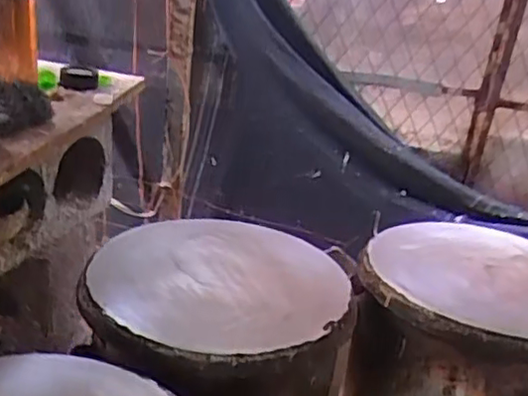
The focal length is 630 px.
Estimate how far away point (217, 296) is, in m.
0.906
